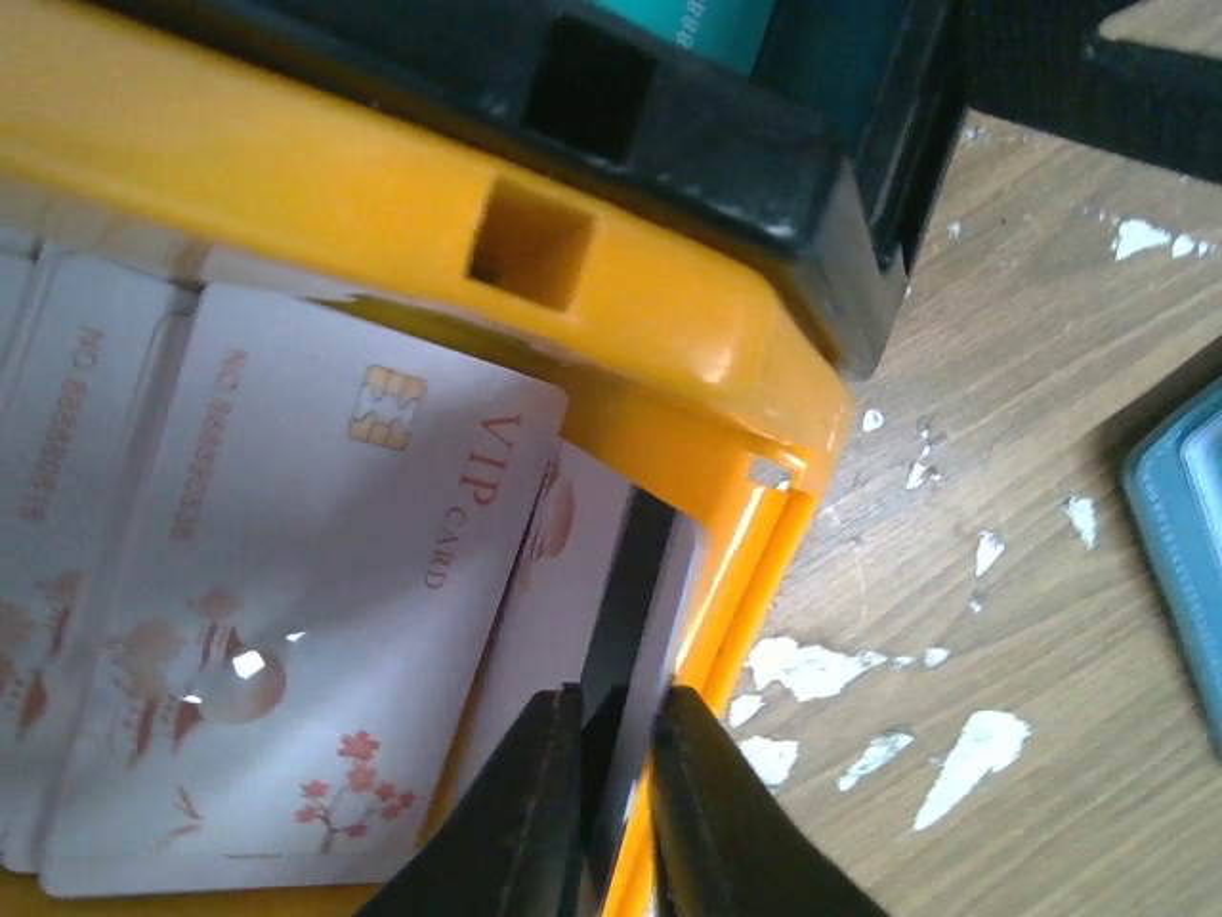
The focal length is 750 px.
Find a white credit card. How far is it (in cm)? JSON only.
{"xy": [340, 488], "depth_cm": 10.6}
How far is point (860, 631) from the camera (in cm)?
15.6
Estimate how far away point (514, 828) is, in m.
0.06
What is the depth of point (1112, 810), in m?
0.18
